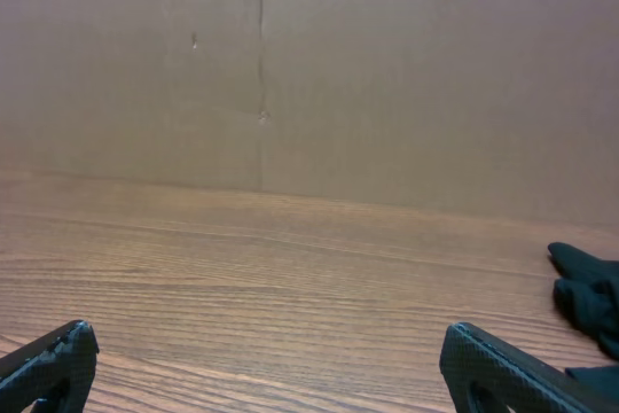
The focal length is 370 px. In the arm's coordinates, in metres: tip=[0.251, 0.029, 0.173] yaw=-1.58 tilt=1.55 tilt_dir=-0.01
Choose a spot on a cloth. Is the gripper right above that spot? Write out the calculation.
Cloth: at (596, 288)
Going straight down, the gripper lands: below the image
Gap right in the image: about 0.318 m
Gap up in the image: about 0.217 m
Image right, in the arm's axes = (cos(yaw), sin(yaw)) = (cos(-1.58), sin(-1.58)) = (-0.009, -1.000)
Image up, in the arm's axes = (-sin(yaw), cos(yaw)) = (1.000, -0.009)
Move = gap right * image right + gap up * image up = 0.318 * (-0.009, -1.000) + 0.217 * (1.000, -0.009) = (0.214, -0.320) m
Goal = tip + move = (0.251, 0.029) + (0.214, -0.320) = (0.465, -0.291) m
Distance to move = sqrt(0.214^2 + (-0.320)^2) = 0.385 m
Lined up (within 0.02 m)? 0.385 >= 0.02, so no
